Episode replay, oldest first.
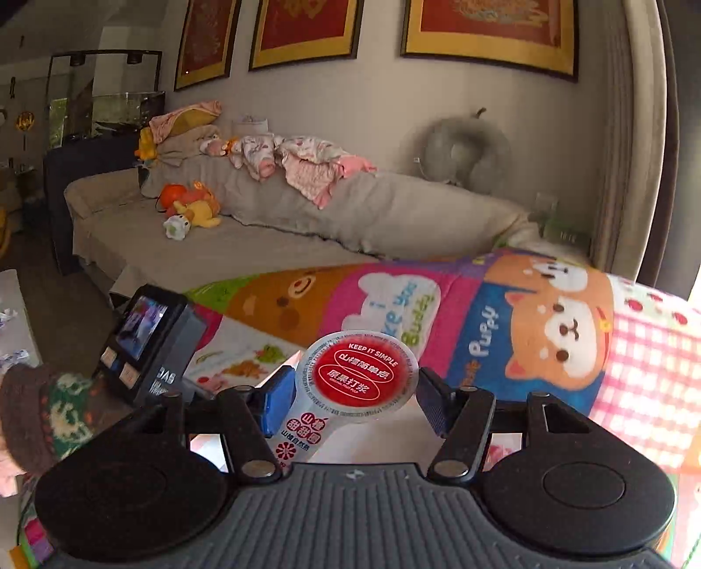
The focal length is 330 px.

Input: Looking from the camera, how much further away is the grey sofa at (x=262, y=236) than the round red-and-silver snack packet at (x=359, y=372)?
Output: Approximately 1103 millimeters.
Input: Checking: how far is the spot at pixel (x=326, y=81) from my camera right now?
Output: Approximately 1274 millimeters.
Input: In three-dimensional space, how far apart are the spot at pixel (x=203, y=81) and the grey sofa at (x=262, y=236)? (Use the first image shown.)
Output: Approximately 1478 millimeters.
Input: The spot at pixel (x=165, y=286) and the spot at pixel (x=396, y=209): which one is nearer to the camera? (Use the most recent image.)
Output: The spot at pixel (x=165, y=286).
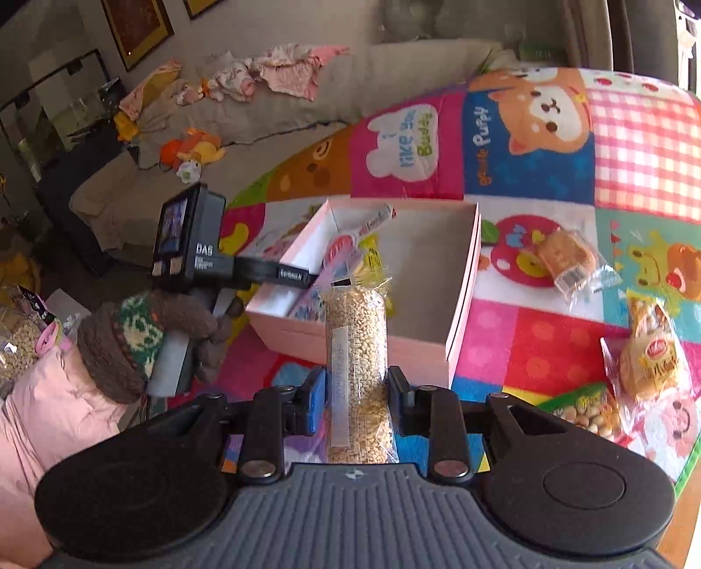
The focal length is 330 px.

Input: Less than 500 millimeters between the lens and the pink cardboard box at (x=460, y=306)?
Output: Yes.
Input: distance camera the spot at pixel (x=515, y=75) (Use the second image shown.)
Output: Approximately 413 millimeters.
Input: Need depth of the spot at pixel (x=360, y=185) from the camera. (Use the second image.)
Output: Approximately 539 millimeters.
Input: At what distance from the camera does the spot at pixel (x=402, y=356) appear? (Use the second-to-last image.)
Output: Approximately 132 millimeters.
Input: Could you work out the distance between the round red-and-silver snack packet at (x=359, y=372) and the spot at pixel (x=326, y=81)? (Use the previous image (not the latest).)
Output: Approximately 1548 millimeters.
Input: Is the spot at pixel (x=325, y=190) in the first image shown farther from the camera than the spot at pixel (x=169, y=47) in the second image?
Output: No.
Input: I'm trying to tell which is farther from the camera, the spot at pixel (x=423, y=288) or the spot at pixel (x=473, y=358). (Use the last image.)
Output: The spot at pixel (x=423, y=288).
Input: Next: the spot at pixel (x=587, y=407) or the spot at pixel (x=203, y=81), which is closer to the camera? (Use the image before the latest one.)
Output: The spot at pixel (x=587, y=407).
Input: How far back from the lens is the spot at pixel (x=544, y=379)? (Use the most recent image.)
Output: Approximately 256 millimeters.
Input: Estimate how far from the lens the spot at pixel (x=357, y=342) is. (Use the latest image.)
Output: Approximately 129 millimeters.
